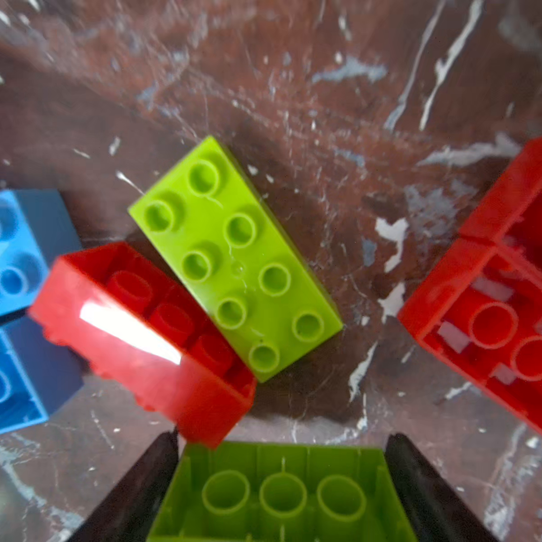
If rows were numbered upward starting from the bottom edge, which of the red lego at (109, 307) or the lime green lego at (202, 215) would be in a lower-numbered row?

the red lego

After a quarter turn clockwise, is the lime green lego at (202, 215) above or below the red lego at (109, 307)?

below

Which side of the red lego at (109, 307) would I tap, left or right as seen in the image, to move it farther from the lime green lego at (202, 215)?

right

